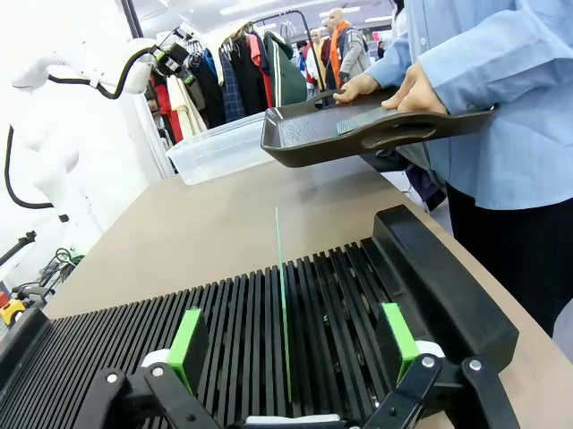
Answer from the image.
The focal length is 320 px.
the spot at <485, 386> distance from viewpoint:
7.5 centimetres
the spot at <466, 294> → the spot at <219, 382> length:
16.9 centimetres
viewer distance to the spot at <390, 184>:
45.1 centimetres
